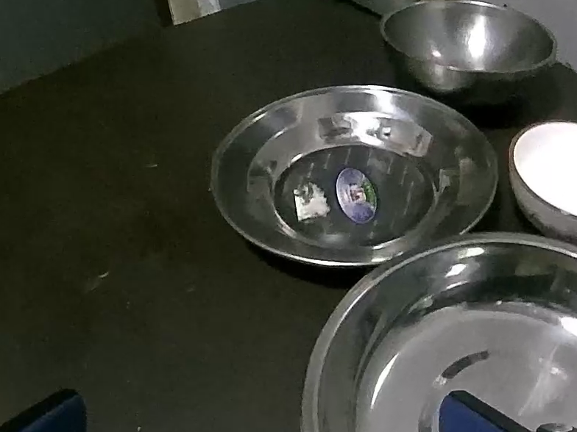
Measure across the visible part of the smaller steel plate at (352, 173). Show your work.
Real size ~ 15.5 cm
Opposite edges: (211, 180), (497, 171)
Size in the image = sqrt((497 - 211)**2 + (180 - 171)**2) = 286 px
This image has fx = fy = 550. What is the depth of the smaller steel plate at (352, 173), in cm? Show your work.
Distance from the camera = focal length * real size / size in the image = 550 * 15.5 / 286 = 29.8 cm
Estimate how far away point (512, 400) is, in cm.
20.1
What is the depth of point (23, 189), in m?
0.36
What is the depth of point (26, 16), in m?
0.96
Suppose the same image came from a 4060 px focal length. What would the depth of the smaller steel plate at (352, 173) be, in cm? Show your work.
Distance from the camera = focal length * real size / size in the image = 4060 * 15.5 / 286 = 220.0 cm
